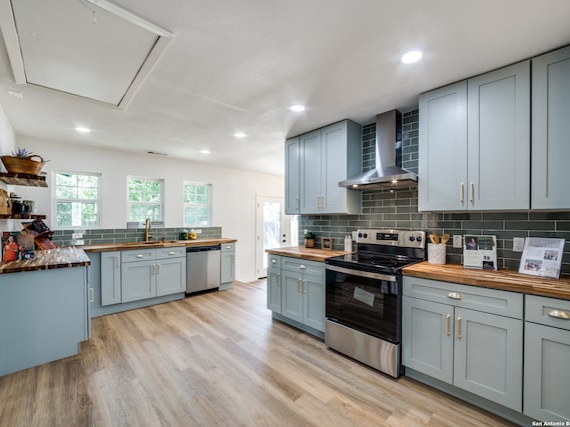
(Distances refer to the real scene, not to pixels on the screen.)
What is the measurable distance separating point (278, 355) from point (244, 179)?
4170 millimetres

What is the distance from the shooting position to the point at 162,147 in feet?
13.7

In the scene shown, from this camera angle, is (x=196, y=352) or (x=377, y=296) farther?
(x=196, y=352)

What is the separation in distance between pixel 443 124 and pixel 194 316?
3664 mm

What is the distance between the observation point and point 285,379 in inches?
86.2

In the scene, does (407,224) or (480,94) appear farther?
(407,224)

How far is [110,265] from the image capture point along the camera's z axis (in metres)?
3.78

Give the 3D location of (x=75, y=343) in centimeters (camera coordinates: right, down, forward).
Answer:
(-202, 126, 264)

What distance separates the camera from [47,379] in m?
2.27

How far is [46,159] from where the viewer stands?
3813 millimetres

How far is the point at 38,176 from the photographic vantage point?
268 cm

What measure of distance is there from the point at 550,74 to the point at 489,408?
2301mm

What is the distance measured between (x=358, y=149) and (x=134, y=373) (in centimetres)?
314

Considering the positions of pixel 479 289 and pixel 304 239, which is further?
pixel 304 239

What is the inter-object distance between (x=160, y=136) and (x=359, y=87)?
2.69m

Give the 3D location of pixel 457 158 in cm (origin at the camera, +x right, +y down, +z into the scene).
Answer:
(140, -45, 205)

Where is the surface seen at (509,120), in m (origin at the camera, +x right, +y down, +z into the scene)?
(1.63, -0.67, 1.81)

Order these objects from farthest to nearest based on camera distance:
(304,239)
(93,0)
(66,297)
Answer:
(304,239)
(66,297)
(93,0)

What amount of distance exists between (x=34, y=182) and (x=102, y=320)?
1.93 m

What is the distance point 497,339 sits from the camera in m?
1.66

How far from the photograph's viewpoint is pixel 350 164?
2.97 metres

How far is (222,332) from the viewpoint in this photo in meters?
3.10

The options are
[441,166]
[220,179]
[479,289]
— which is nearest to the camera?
[479,289]
